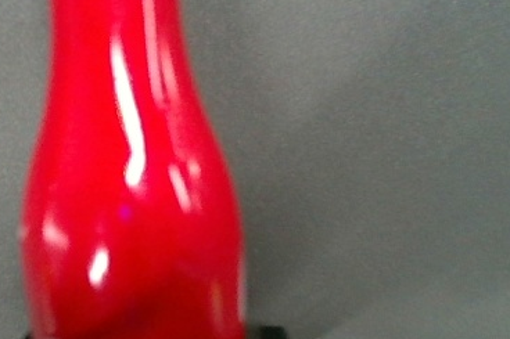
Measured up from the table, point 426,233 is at 0 mm.
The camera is 141 mm above the table.
